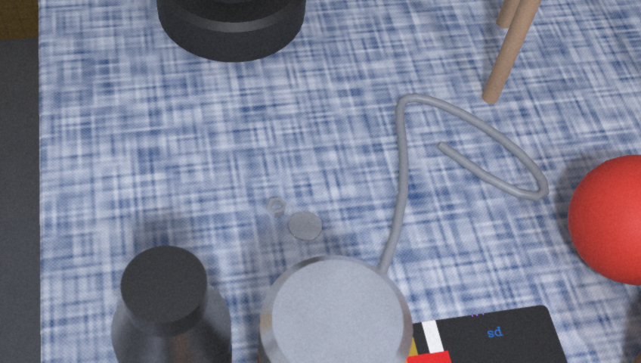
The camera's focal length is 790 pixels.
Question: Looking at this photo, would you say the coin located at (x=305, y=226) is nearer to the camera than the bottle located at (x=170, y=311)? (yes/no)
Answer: no

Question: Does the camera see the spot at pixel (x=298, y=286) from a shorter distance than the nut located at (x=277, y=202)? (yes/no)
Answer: yes

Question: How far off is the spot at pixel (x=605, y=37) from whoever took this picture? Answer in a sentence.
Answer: The distance from the camera to the spot at pixel (x=605, y=37) comes out to 546 mm.

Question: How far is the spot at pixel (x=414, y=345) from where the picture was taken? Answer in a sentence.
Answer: Measured from the camera, the spot at pixel (x=414, y=345) is 407 mm away.

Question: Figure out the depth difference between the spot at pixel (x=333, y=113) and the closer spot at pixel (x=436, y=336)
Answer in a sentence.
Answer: The difference in camera distance, the spot at pixel (x=333, y=113) minus the spot at pixel (x=436, y=336), is 76 mm.

